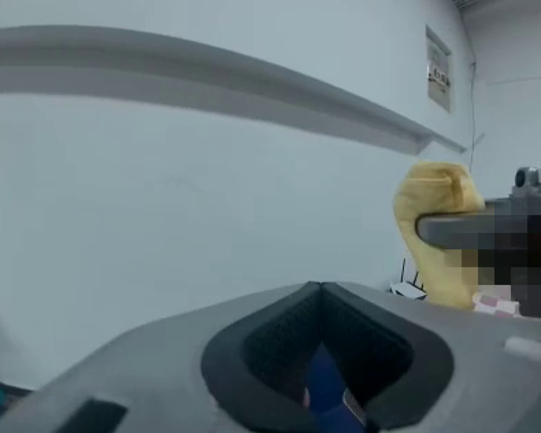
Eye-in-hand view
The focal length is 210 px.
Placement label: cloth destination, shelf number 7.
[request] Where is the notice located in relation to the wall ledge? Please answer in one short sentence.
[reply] The notice is on the wall above the right end of the ledge.
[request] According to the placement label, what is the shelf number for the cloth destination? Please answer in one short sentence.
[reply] The shelf number for the cloth destination is 7.
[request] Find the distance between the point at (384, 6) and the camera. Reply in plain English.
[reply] 0.567 metres or so.
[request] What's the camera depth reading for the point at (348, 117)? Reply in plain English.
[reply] Maybe 0.823 metres.
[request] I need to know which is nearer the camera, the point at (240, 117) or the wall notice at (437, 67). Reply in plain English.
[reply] It looks like the point at (240, 117) is nearer.
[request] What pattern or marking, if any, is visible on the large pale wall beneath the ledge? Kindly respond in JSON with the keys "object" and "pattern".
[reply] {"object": "wall", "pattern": "plain"}
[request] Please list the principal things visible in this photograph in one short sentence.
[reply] The photograph shows a yellow cloth, dark gripper parts, a grey surface, a pale wall with a ledge, and a notice on the wall.
